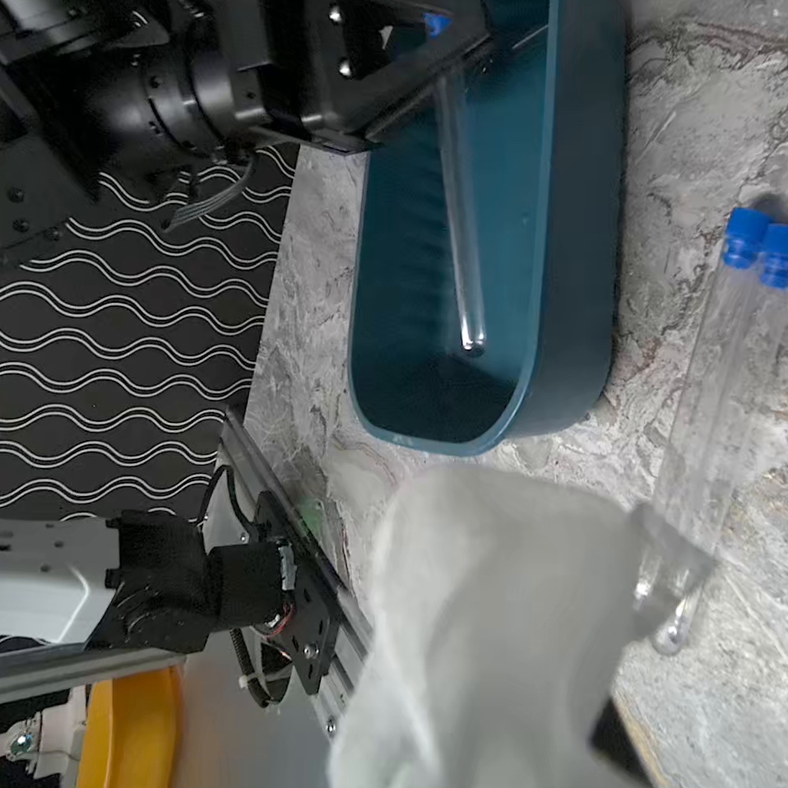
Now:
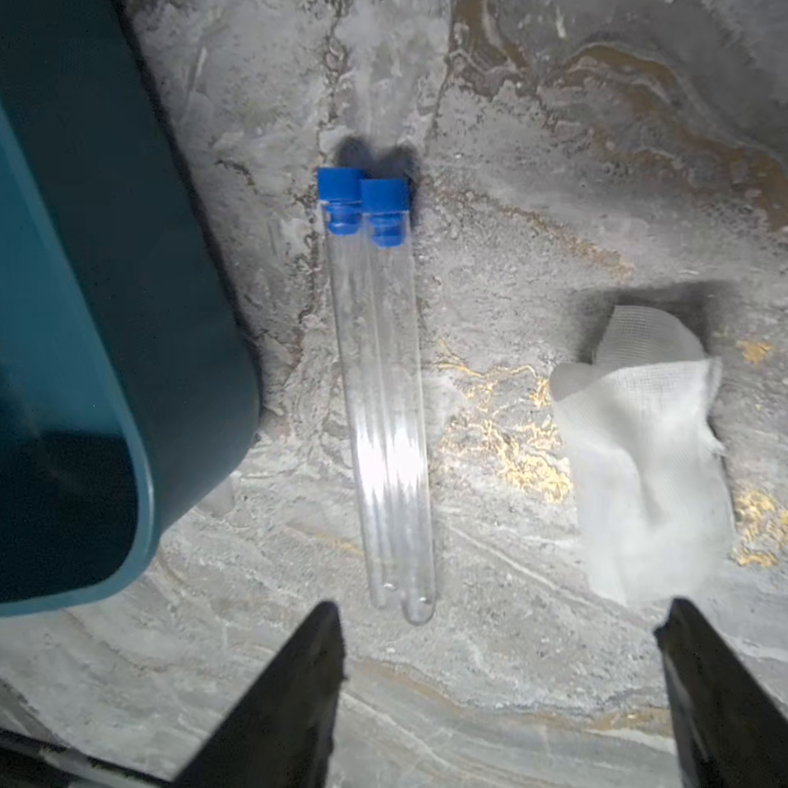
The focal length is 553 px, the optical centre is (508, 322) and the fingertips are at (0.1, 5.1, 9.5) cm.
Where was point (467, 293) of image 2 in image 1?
out of view
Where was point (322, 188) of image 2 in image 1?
[731, 226]
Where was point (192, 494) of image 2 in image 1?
[521, 436]
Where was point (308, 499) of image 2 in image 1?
[605, 487]
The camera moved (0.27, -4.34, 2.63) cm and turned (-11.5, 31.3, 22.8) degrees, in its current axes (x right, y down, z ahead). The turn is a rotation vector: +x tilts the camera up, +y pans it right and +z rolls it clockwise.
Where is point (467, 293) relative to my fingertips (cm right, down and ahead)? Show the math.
In image 1: out of view, so can't triangulate
Depth ~ 18.9 cm
Right of the camera = (x - centre x) * depth / focal length = (467 - 508) * 18.9 / 553 = -1.4 cm
Down from the camera = (y - centre y) * depth / focal length = (293 - 322) * 18.9 / 553 = -1.0 cm
Offset = (right, down, depth) - fingertips = (-1.4, -1.0, 18.9) - (0.1, 5.1, 9.5) = (-1.5, -6.1, 9.4) cm
Would the fingertips close on that exact spot? no
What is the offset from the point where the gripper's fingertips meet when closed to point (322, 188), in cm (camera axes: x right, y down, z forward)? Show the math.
In image 1: (731, 226)
Lens distortion: small
With the camera's turn undone = (731, 226) rotated by (11.5, -31.3, -22.8) degrees = (349, 92)
Parallax in y = 92 - 188 = -96 px
Pixels from centre = 92 - 322 = -230 px
Depth = (focal length * move down - pixels from centre * move ahead) / parallax = (553 * (-4.34) - (-230) * 2.63) / (-96) = (-2400.02 - (-604.9)) / (-96) = -1795.12 / (-96) = 18.7 cm
Right of the camera ~ -6.3 cm
Down from the camera ~ -4.2 cm
Offset = (right, down, depth) - fingertips = (-6.3, -4.2, 18.7) - (0.1, 5.1, 9.5) = (-6.4, -9.3, 9.2) cm
Would the fingertips close on that exact spot? no
